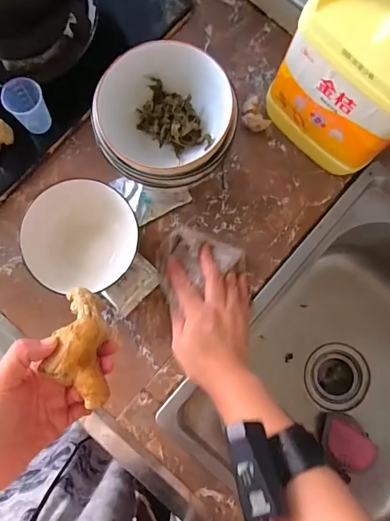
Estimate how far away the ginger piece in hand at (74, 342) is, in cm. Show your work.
Endpoints: (86, 289), (86, 409)
Physical size ≈ 9.9 cm
Size in the image = 409 - 289 = 120 px
Focal length ≈ 390 px
Distance from the camera = focal length × physical size / size in the image = 390 × 9.9 / 120 = 32.2 cm
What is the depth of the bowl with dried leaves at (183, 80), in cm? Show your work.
Endpoints: (163, 40), (163, 187)
Physical size ≈ 16.1 cm
Size in the image = 187 - 40 = 147 px
Distance from the camera = focal length × physical size / size in the image = 390 × 16.1 / 147 = 42.7 cm
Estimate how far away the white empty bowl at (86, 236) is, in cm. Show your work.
Endpoints: (19, 236), (138, 236)
Physical size ≈ 13.6 cm
Size in the image = 138 - 19 = 119 px
Distance from the camera = focal length × physical size / size in the image = 390 × 13.6 / 119 = 44.6 cm
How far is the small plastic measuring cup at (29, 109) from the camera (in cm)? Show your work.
Endpoints: (5, 83), (51, 126)
Physical size ≈ 7.4 cm
Size in the image = √((51 - 5)² + (126 - 83)²) = 63 px
Distance from the camera = focal length × physical size / size in the image = 390 × 7.4 / 63 = 45.8 cm
